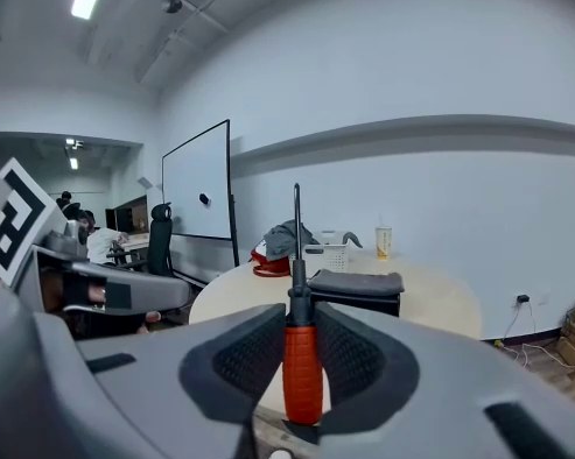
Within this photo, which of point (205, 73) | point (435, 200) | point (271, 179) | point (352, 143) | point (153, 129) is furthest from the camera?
point (153, 129)

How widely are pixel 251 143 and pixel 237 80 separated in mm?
710

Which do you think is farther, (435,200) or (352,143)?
(352,143)

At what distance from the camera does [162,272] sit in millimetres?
1347

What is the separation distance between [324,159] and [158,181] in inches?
99.81

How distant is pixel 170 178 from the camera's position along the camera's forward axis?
5.536 ft

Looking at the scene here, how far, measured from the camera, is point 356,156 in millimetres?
999

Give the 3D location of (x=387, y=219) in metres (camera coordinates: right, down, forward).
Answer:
(0.599, -0.054, 0.956)

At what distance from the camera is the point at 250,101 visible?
120.2 centimetres

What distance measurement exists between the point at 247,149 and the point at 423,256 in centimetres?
141.3

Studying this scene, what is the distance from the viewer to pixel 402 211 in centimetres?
90.3

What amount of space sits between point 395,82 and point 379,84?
0.307 ft

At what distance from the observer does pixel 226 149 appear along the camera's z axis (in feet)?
3.850

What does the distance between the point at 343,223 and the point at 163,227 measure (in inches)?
58.82

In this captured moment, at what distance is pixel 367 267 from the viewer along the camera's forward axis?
28.25 inches

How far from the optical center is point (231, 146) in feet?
4.423

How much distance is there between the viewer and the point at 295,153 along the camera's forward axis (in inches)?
47.71

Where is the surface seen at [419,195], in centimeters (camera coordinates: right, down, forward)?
(75.2, -19.0, 84.0)

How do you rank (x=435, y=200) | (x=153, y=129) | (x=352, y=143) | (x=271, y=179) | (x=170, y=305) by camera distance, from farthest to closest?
(x=153, y=129), (x=271, y=179), (x=352, y=143), (x=435, y=200), (x=170, y=305)

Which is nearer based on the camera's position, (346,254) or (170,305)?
(170,305)

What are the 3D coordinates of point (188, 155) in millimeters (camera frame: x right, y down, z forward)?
(-938, -679, 1456)

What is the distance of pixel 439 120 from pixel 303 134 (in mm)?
796

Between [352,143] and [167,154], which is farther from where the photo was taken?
[167,154]
